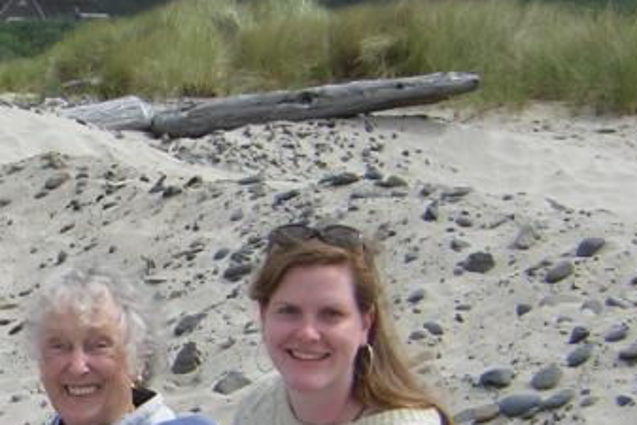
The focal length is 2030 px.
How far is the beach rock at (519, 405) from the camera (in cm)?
690.0
